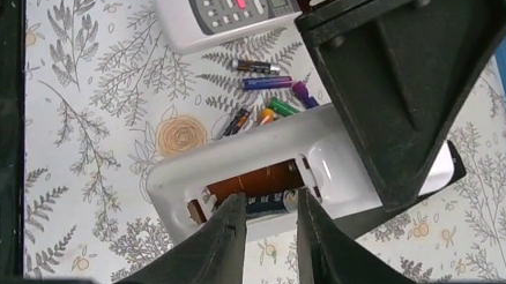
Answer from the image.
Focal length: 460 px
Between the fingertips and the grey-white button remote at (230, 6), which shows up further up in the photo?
the grey-white button remote at (230, 6)

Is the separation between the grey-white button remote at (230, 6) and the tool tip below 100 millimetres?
no

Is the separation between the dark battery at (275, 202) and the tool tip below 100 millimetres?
yes

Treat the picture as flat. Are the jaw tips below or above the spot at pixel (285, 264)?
above

